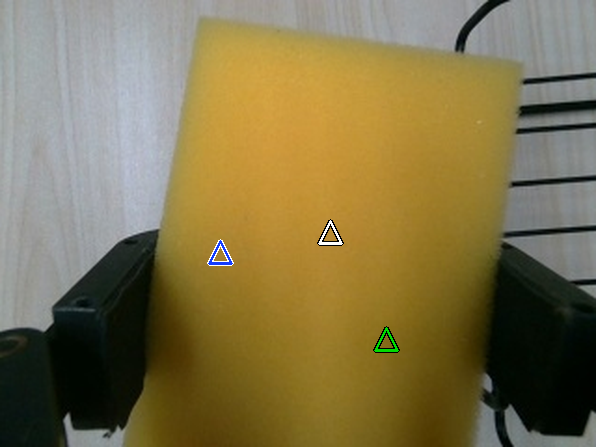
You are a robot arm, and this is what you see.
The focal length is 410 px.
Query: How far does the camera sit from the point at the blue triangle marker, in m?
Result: 0.075
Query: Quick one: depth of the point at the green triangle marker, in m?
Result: 0.077
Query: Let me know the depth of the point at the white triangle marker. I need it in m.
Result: 0.075
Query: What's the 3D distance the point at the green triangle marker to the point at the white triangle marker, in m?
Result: 0.023
